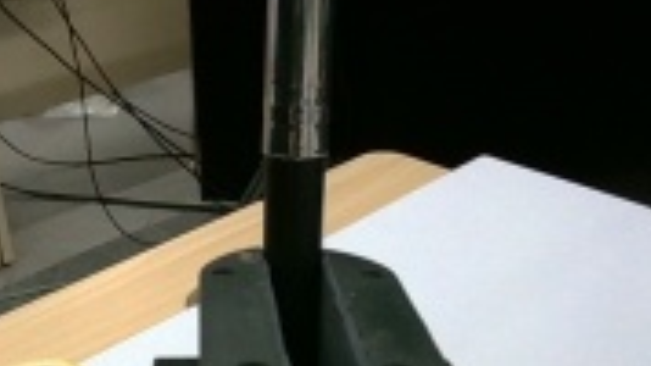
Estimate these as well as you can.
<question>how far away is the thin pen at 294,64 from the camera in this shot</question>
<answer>The distance between the lens and the thin pen at 294,64 is 9.7 cm.</answer>
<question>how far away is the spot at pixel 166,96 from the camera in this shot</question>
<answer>The distance between the lens and the spot at pixel 166,96 is 198.5 cm.</answer>
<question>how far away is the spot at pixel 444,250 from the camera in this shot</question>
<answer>The distance between the lens and the spot at pixel 444,250 is 48.9 cm.</answer>
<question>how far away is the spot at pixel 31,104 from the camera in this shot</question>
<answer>The distance between the lens and the spot at pixel 31,104 is 160.1 cm.</answer>
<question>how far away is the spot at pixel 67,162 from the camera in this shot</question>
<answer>The distance between the lens and the spot at pixel 67,162 is 206.2 cm.</answer>
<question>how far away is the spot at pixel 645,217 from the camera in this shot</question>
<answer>The distance between the lens and the spot at pixel 645,217 is 53.4 cm.</answer>
